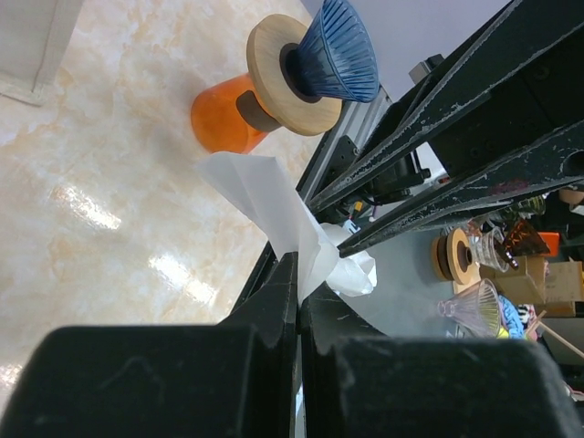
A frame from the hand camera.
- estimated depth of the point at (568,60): 12.1 centimetres
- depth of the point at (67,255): 30.2 centimetres
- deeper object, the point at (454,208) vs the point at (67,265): the point at (67,265)
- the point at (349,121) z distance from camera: 64.8 centimetres
